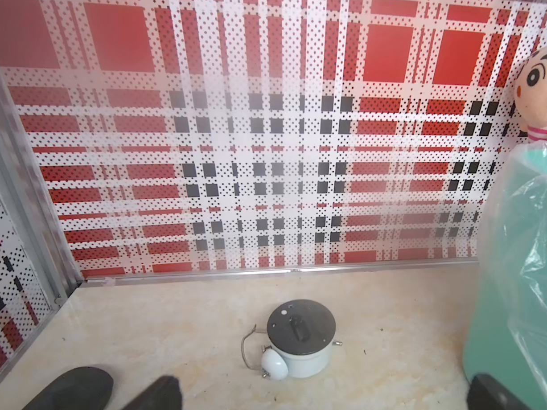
Query: How far into the scene is the surface at column 503, row 35, counting from the camera (centimetres)? Round it.
Result: about 42 centimetres
Query: How far is the surface at column 5, row 350 to the surface at column 502, row 407 (centimetres)? Round it.
Result: about 62 centimetres
Query: By what amount is the surface at column 177, row 308 deeper than the surface at column 502, row 407 (centimetres)? Round it.
Result: about 42 centimetres
Query: Is the surface at column 196, row 357 in excess of 70 centimetres from the lens? (Y/N)
Result: N
Query: Depth estimate for the surface at column 192, row 227, please. Measure in centimetres. Round it.
Result: about 56 centimetres
Query: Find the depth of the surface at column 5, row 350. Measure in centimetres. Round it.
Result: about 48 centimetres
Query: Does the surface at column 198, row 387 fall at a range of less than 70 centimetres from the camera? (Y/N)
Result: Y
Query: What's the length of the vector from the surface at column 192, row 227 to the surface at column 196, row 357 (centimetres)? Round it.
Result: about 22 centimetres
